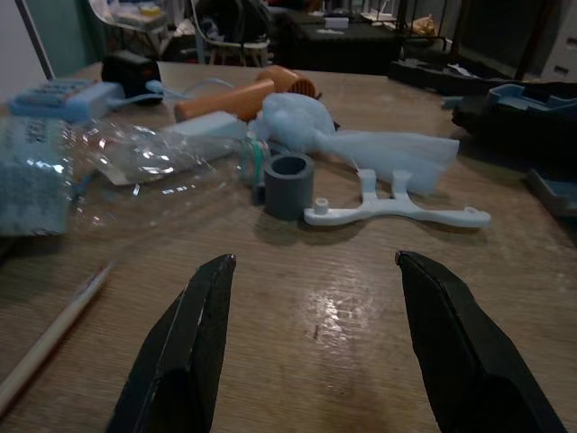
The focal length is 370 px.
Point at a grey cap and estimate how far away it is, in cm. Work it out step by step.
Pixel: (288, 185)
Edge pixels: (289, 152), (289, 220)
Size in the image = 220 - 152 = 68 px
Physical size: about 4.0 cm
Depth = focal length * physical size / size in the image = 370 * 4.0 / 68 = 21.8 cm
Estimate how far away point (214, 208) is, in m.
0.223
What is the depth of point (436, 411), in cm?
8.0
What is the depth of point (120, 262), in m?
0.185
